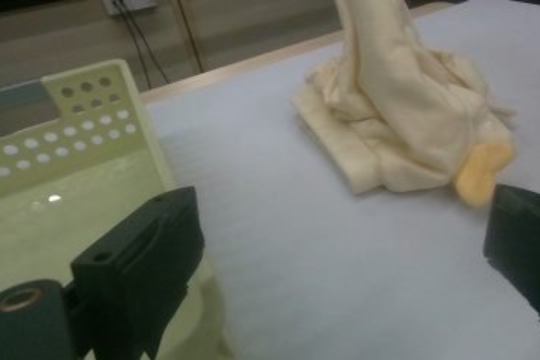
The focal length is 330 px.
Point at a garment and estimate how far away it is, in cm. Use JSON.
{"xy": [398, 111], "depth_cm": 22.0}
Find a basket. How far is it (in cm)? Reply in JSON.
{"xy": [80, 167], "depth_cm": 30.0}
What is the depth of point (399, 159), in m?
0.227
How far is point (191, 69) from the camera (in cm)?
142.6
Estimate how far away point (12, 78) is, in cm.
109.3
